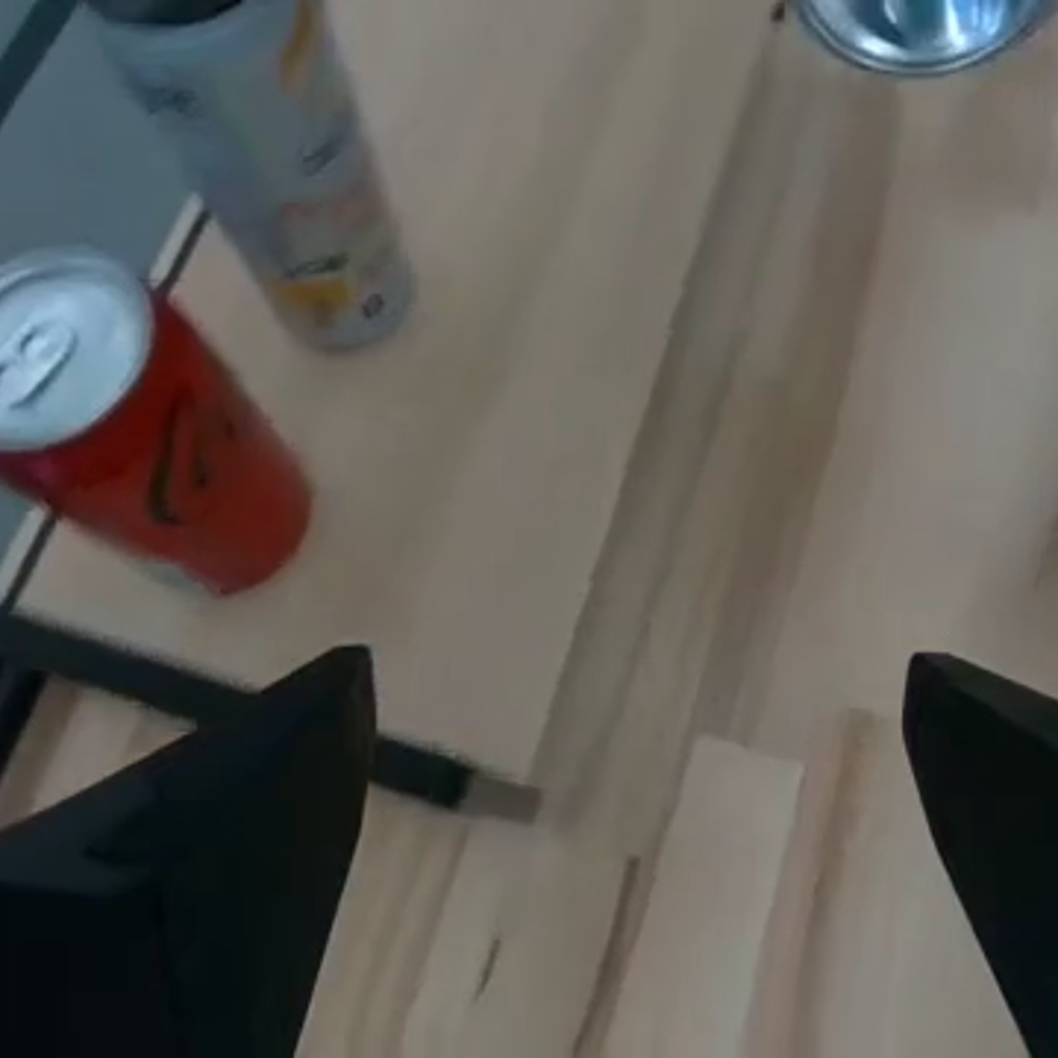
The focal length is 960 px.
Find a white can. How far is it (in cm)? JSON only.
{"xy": [230, 63], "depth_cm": 23.1}
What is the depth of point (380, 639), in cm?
33.0
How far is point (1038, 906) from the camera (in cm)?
8.5
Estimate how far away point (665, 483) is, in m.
0.39
